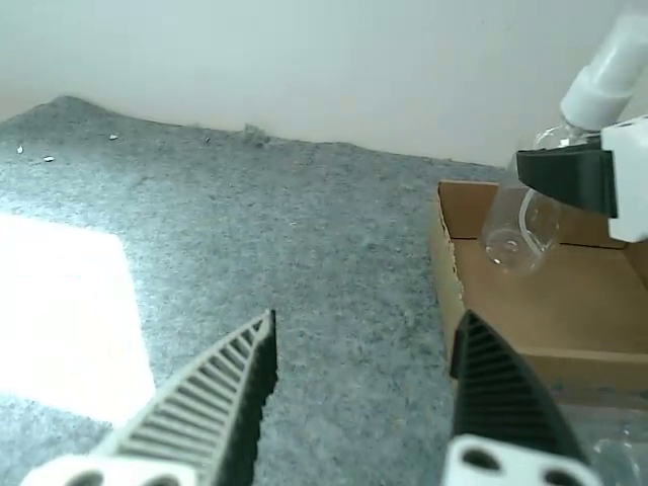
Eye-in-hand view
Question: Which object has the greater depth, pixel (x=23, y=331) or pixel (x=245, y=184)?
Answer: pixel (x=245, y=184)

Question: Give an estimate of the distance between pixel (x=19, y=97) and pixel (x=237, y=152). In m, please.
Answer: about 0.407 metres

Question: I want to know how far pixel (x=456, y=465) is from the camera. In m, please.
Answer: about 0.072 metres

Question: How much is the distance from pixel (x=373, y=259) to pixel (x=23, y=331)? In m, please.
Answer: about 0.292 metres

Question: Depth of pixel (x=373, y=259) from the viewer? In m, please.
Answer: about 0.425 metres

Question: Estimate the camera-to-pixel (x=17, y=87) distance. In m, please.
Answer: about 0.703 metres

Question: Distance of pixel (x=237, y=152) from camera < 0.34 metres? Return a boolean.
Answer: false

